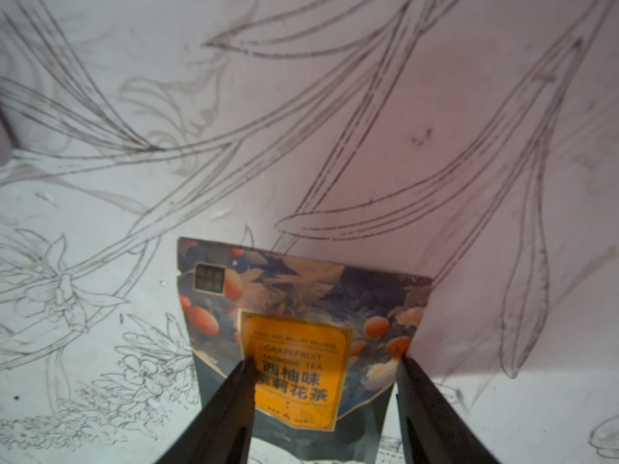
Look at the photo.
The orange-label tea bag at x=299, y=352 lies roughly 1.5 centimeters from the fingertips.
